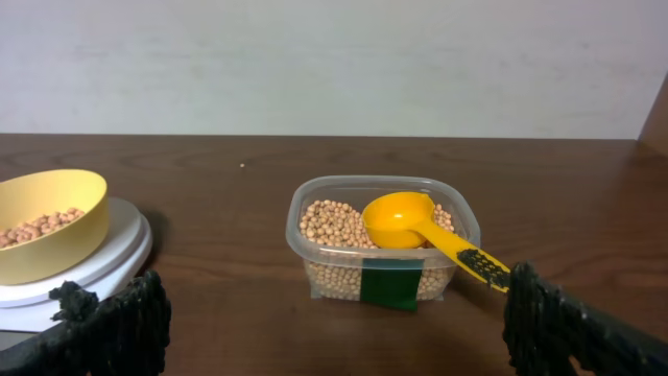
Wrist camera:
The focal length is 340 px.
> Moving forward 42 cm along where it's aimed, does the hand stay short of the yellow scoop? Answer yes or no.
No.
> Tell me the along-axis distance from the gripper's tips to the pale yellow bowl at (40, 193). Answer in cm.
21.9
> Where does the yellow scoop sit laterally compared with the fingertips, in cm?
right: 5.7
> Is the target, the pale yellow bowl, left or right of where the fingers are?
left
